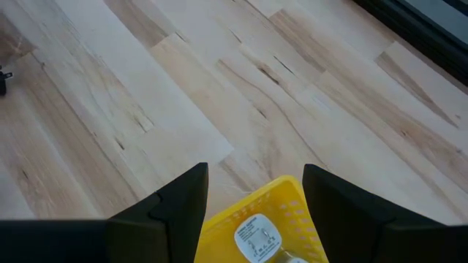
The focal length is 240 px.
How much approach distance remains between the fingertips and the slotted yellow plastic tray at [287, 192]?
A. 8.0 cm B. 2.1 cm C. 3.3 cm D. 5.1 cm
D. 5.1 cm
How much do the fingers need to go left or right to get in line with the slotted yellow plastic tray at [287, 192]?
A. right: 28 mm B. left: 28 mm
A. right: 28 mm
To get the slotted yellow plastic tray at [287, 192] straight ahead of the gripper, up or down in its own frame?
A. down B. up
A. down
